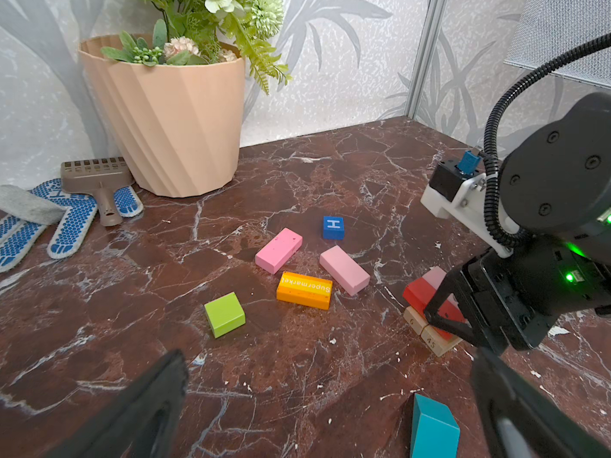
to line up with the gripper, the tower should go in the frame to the left.
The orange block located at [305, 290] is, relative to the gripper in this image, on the left.
